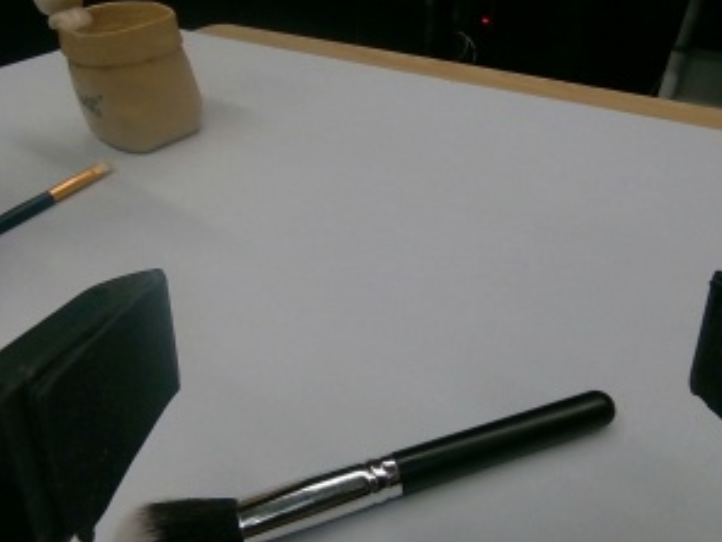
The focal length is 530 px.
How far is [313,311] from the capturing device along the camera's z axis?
221 millimetres

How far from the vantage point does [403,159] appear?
32.2 cm

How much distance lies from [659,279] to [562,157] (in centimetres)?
11.6

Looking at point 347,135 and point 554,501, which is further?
point 347,135

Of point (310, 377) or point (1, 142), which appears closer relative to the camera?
point (310, 377)

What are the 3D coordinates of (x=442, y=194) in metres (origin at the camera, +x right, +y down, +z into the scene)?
(0.045, -0.042, 0.288)

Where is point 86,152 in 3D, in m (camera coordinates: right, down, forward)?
(-0.182, -0.079, 0.358)

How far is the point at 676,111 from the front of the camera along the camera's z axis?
395 mm

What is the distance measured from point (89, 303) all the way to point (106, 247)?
8.29 inches

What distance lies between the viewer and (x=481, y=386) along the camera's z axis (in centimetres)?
18.5

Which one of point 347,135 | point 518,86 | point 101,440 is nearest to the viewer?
point 101,440

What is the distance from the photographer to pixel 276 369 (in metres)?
0.198

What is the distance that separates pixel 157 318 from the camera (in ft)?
0.275

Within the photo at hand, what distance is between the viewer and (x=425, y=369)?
19.3 centimetres

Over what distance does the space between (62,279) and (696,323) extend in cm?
27.5

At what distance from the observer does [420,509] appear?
153 millimetres

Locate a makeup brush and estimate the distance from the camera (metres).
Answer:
(393, 474), 0.149 metres

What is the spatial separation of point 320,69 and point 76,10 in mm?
196
